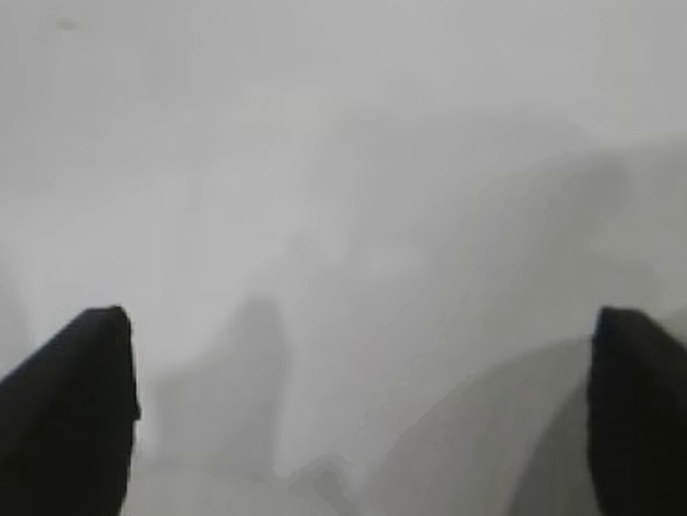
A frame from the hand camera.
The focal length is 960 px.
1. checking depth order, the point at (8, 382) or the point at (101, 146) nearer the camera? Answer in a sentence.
That would be the point at (8, 382).
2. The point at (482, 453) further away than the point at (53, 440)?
Yes
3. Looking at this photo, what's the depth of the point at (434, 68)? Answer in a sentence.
It's roughly 293 millimeters from the lens.
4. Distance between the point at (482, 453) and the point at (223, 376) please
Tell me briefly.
Somewhere around 77 millimeters.
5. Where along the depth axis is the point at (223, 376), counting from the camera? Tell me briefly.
Looks like 257 millimeters.
